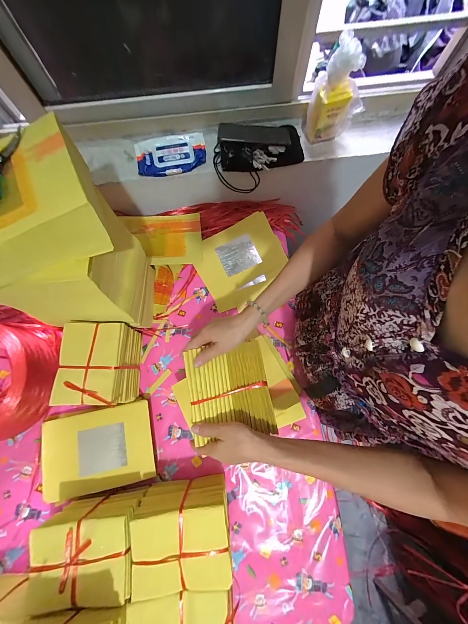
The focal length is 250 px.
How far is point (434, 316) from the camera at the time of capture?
7.95 inches

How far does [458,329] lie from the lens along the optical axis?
0.18 metres

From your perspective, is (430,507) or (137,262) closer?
(430,507)

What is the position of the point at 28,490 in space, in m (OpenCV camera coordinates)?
(-0.461, 0.402, 0.558)

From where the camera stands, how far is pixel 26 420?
56.1 centimetres

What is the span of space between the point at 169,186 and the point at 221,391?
20.91 inches

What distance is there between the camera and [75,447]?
0.55 metres

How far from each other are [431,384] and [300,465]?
214 millimetres

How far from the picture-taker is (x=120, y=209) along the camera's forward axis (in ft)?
2.33

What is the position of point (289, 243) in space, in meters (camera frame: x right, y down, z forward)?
(0.158, -0.194, 0.703)

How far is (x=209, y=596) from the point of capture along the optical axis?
0.41 m

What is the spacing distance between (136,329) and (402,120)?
32.18 inches

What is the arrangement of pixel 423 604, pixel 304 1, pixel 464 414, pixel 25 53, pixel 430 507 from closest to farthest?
pixel 464 414
pixel 430 507
pixel 304 1
pixel 25 53
pixel 423 604

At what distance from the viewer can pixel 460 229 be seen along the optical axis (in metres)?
0.18

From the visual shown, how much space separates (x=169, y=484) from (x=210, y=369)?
0.965 ft

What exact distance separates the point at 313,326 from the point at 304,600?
549 millimetres

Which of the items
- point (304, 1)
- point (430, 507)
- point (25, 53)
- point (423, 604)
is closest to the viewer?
point (430, 507)

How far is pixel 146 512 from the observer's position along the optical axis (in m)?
0.44

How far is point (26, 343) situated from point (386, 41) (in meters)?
1.77

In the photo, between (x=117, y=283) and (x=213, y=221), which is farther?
(x=213, y=221)

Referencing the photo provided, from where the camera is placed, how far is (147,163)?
60.4 centimetres

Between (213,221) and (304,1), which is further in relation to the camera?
(213,221)

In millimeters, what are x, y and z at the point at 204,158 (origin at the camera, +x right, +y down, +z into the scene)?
(-72, -378, 610)
